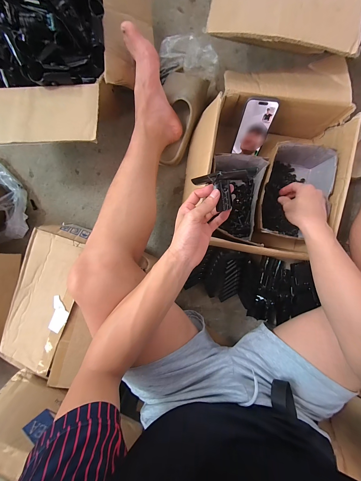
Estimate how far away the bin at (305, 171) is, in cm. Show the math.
Edges: (308, 144), (287, 236)
Real size ≈ 23.4 cm
Apparent size = √((308 - 287)² + (236 - 144)²) = 94 px
Focal length ≈ 200 px
Distance from the camera = focal length × real size / apparent size = 200 × 23.4 / 94 = 49.8 cm
